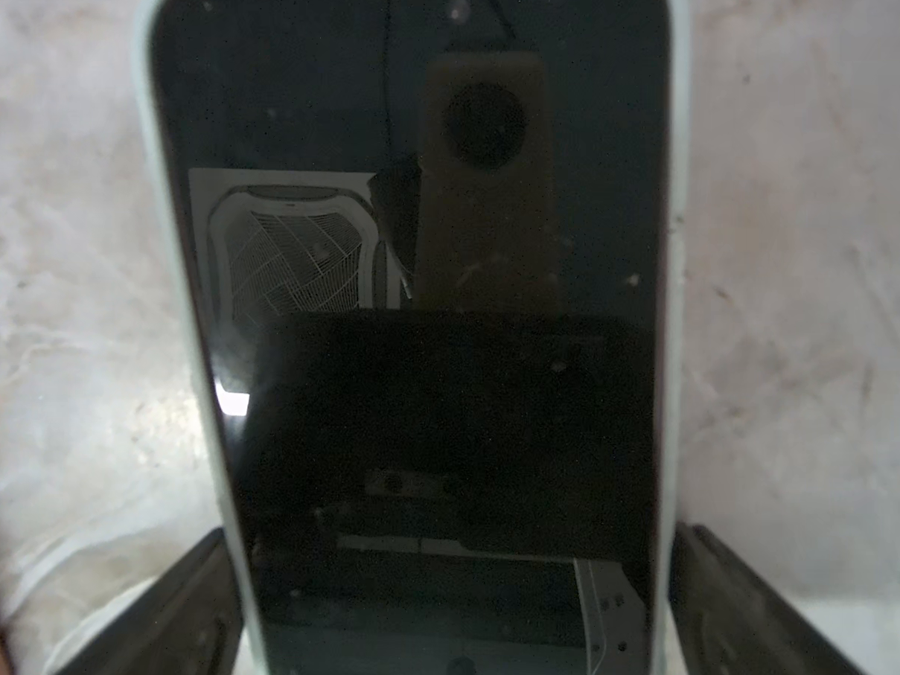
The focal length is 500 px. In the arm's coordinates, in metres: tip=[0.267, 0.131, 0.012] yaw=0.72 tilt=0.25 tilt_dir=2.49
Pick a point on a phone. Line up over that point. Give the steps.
Phone: at (425, 354)
Going straight down, the gripper lands at: (465, 552)
Error right in the picture ≈ -0.007 m
Error up in the picture ≈ 0.039 m
Picture right, in the arm's axes = (cos(yaw), sin(yaw)) = (cos(0.72), sin(0.72)) = (0.752, 0.659)
Picture up, in the arm's axes = (-sin(yaw), cos(yaw)) = (-0.659, 0.752)
Move = error right × picture right + error up × picture up = -0.007 × (0.752, 0.659) + 0.039 × (-0.659, 0.752) = (-0.031, 0.025) m
Goal = tip + move = (0.267, 0.131) + (-0.031, 0.025) = (0.236, 0.156) m
Distance to move = √((-0.031)² + 0.025²) = 0.040 m
Lined up before the move (within 0.02 m)? 0.040 ≥ 0.02, so no
